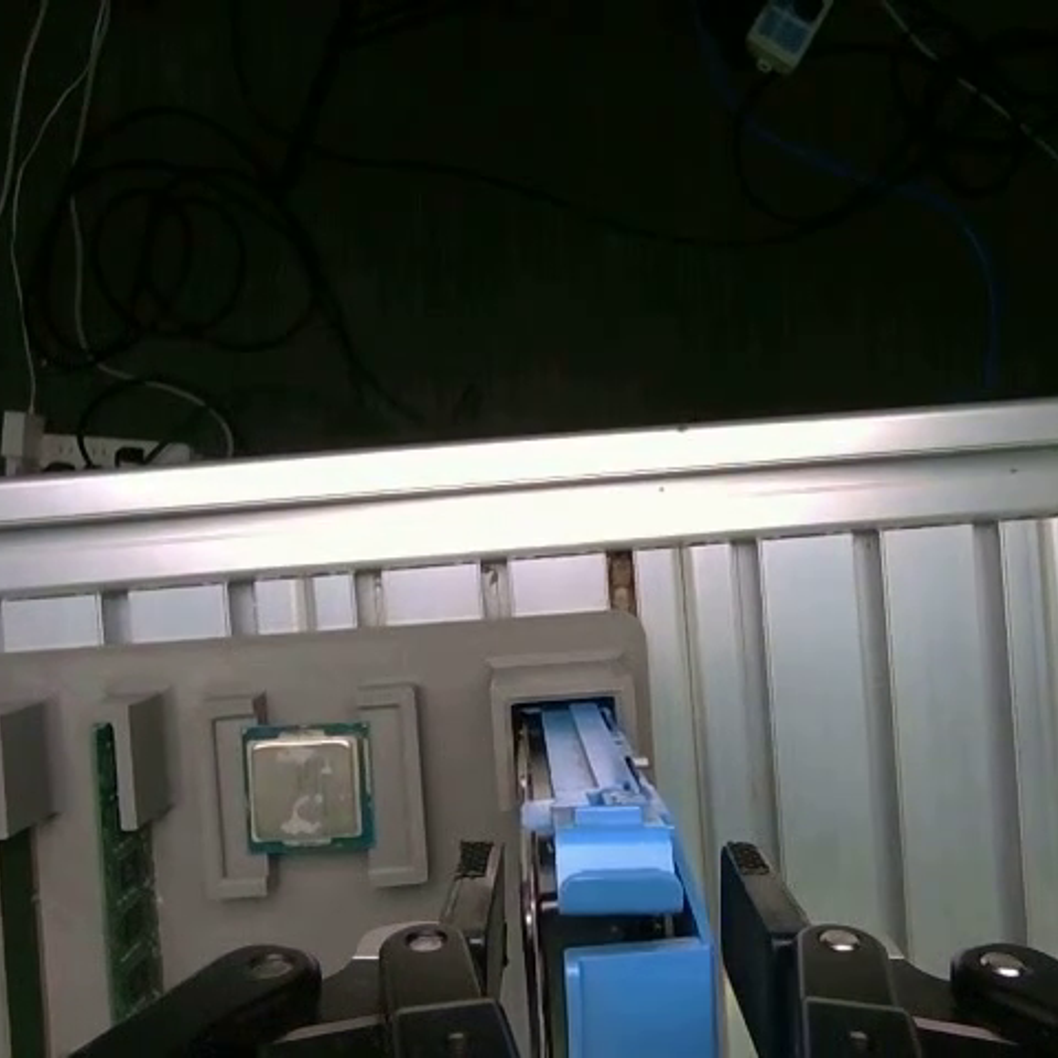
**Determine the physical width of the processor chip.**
roughly 35 mm

